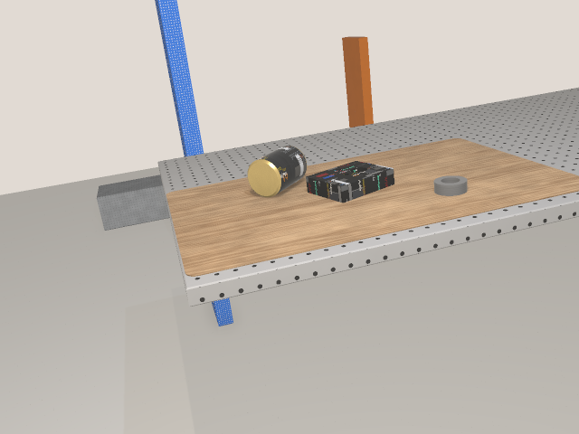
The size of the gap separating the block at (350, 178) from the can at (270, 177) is 3.0 centimetres.
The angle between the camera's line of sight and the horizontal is 20 degrees.
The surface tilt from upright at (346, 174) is 89 degrees.
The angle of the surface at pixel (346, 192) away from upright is 1 degree.
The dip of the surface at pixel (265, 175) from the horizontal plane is 90 degrees.
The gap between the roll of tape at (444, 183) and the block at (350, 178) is 8.3 centimetres.
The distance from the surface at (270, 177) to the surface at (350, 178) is 14.6 centimetres.
